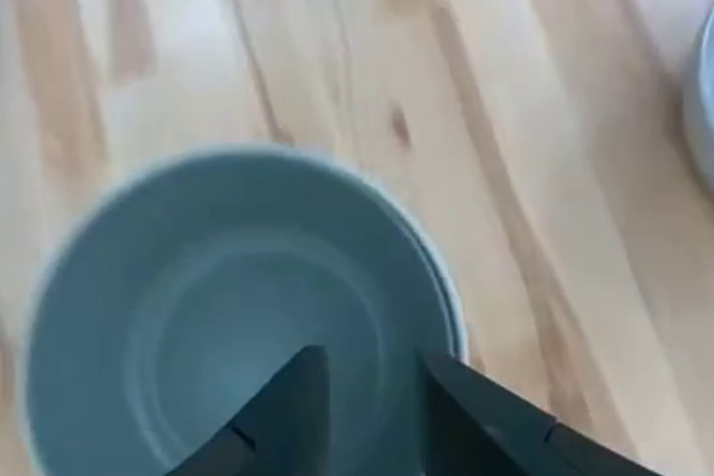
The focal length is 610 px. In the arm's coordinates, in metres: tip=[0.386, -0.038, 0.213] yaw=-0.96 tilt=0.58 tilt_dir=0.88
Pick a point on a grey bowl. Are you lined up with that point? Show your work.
Grey bowl: pixel (248, 259)
Spot straight below the gripper: (418, 381)
Offset right in the image ≈ -0.074 m
Offset up in the image ≈ 0.054 m
Image right, in the arm's axes = (cos(yaw), sin(yaw)) = (cos(-0.96), sin(-0.96)) = (0.574, -0.819)
Image up, in the arm's axes = (-sin(yaw), cos(yaw)) = (0.819, 0.574)
Move = offset right * image right + offset up * image up = -0.074 * (0.574, -0.819) + 0.054 * (0.819, 0.574) = (0.002, 0.092) m
New position = tip + move = (0.386, -0.038) + (0.002, 0.092) = (0.388, 0.054) m
Distance to move = sqrt(0.002^2 + 0.092^2) = 0.092 m
Lined up (within 0.02 m)? 0.092 >= 0.02, so no
